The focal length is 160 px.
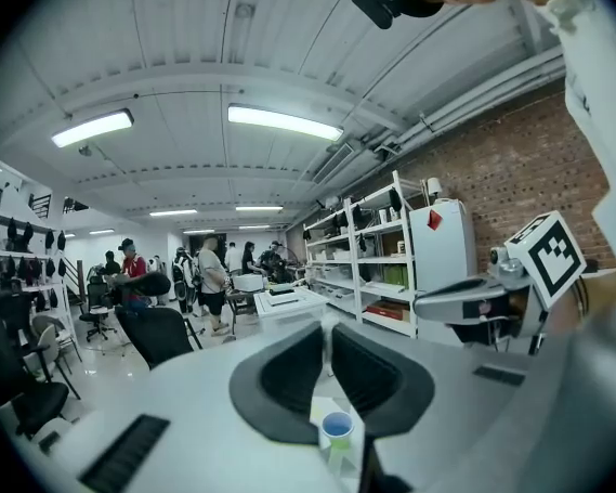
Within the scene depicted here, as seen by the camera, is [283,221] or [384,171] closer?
[384,171]

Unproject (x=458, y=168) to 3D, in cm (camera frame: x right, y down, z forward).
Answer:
(177.0, -92.8, 135.0)

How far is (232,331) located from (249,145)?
304.8cm

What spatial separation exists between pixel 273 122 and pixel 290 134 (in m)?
0.795

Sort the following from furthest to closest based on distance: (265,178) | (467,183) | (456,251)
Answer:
(265,178) → (467,183) → (456,251)

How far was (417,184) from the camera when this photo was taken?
1721 mm

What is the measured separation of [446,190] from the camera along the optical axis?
1.544 meters

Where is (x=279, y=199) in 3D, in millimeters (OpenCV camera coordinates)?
(-852, -1386, 4734)

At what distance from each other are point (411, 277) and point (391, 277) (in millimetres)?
565

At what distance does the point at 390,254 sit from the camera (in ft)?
8.267

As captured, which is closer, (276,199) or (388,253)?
(388,253)

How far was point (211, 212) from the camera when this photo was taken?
4.591 m

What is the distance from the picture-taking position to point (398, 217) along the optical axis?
1720mm

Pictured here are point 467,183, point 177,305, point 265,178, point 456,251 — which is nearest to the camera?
point 456,251

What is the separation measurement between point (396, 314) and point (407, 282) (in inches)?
20.18

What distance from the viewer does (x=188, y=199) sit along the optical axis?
12.527ft

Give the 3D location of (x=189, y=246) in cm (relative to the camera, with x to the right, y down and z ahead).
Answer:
(-412.3, 2.2, 509.5)

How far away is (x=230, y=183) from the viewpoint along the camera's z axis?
11.040 ft

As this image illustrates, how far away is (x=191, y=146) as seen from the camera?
195.7cm

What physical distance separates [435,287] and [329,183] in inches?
105.83

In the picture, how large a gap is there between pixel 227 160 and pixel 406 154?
9.630 feet

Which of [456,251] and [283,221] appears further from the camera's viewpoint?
[283,221]

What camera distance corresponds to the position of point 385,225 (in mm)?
1806
